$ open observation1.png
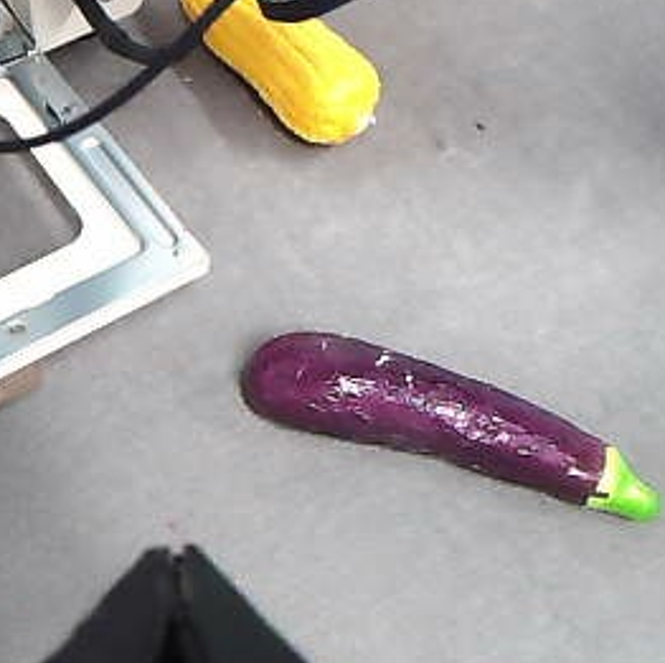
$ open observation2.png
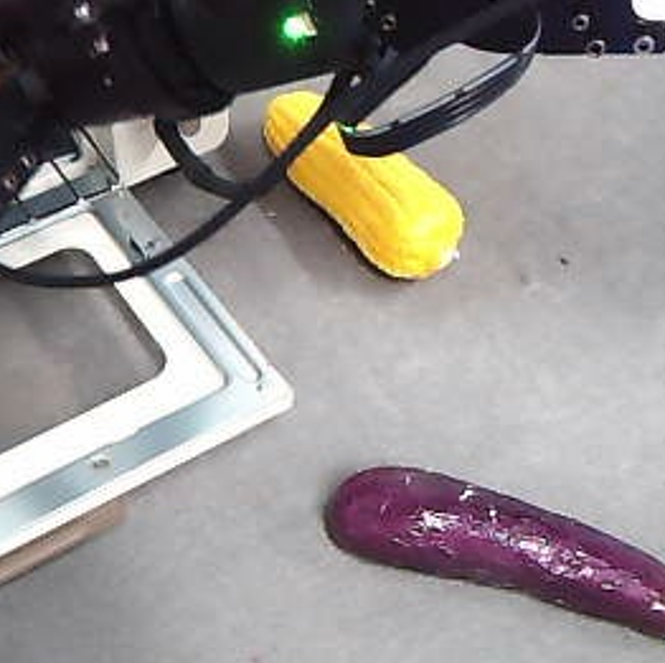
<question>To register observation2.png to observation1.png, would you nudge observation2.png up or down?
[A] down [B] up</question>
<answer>B</answer>
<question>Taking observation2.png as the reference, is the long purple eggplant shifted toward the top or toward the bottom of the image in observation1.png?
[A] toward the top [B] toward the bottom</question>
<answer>A</answer>
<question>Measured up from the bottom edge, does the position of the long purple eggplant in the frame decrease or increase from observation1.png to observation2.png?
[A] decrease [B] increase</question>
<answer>A</answer>
